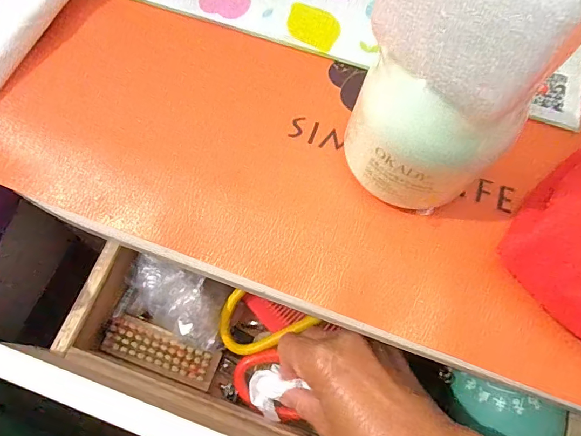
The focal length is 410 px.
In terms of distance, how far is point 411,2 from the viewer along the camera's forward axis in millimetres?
153

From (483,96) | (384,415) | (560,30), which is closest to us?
(560,30)

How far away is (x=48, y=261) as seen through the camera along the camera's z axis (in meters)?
0.35

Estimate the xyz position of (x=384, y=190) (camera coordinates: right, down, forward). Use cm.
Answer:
(5.0, -1.5, 22.3)

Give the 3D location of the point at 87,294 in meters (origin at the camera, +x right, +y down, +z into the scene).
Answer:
(-0.149, 0.056, 0.290)

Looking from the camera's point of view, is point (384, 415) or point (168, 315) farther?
point (168, 315)

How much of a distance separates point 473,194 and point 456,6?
133 mm

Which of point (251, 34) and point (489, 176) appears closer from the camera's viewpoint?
point (489, 176)

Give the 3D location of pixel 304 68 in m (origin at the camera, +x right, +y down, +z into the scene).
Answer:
(0.009, -0.100, 0.275)

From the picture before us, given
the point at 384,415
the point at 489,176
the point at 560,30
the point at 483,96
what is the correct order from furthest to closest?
the point at 489,176
the point at 384,415
the point at 483,96
the point at 560,30

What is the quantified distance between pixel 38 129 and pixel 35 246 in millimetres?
140

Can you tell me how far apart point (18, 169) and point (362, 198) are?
0.21 m

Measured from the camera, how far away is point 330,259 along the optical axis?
0.847ft

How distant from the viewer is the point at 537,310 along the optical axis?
0.23 m

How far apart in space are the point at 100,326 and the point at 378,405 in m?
0.21

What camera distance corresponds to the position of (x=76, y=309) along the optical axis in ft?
0.94

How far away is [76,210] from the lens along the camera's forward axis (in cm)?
23.1

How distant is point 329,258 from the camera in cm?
25.8

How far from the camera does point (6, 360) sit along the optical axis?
0.23 metres

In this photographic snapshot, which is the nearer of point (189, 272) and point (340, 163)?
point (340, 163)

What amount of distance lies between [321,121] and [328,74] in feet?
0.13

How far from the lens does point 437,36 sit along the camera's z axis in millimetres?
154

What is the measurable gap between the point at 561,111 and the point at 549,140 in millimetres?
24
